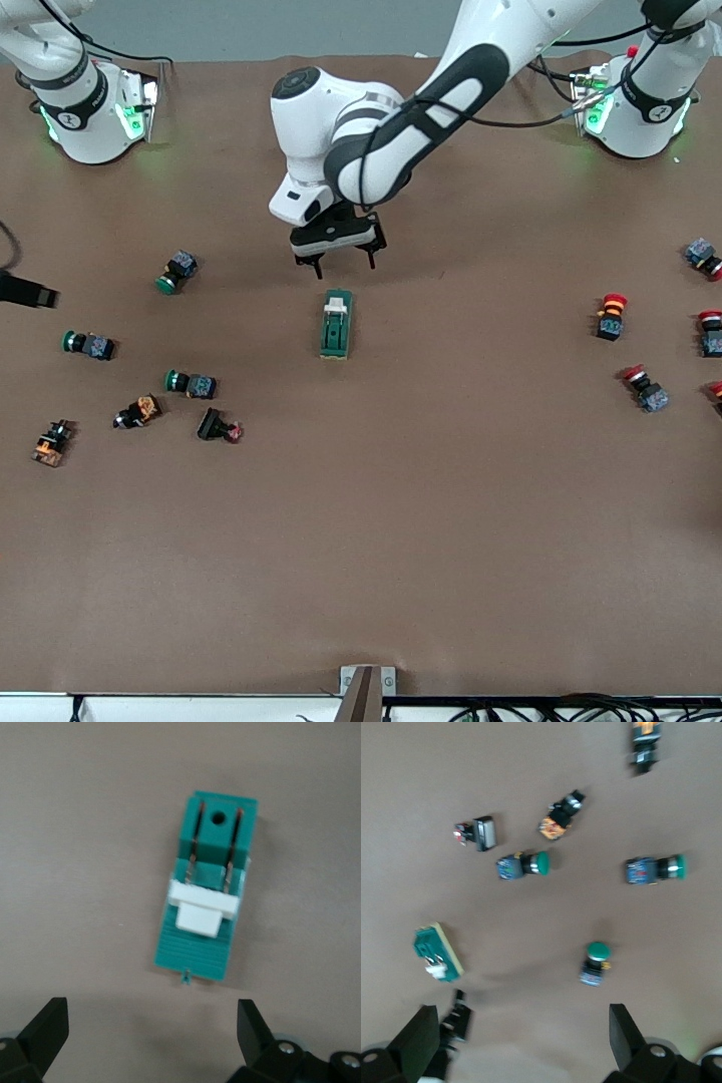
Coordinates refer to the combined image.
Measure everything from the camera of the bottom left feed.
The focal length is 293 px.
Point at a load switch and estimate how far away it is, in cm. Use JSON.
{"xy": [211, 888], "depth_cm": 17.6}
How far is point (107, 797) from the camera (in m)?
0.231
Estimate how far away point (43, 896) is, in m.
0.222
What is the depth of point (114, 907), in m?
0.215
